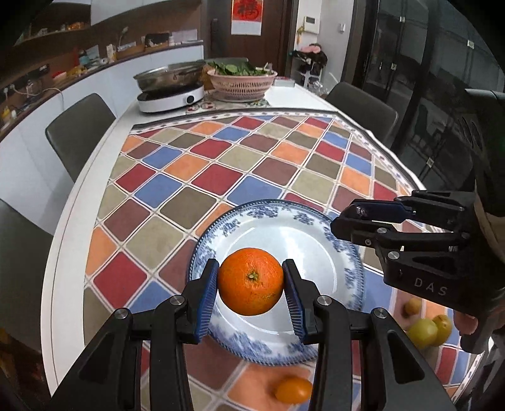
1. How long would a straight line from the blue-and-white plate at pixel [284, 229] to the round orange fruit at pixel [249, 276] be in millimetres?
180 millimeters.
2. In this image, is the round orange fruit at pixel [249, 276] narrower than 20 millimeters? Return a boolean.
False
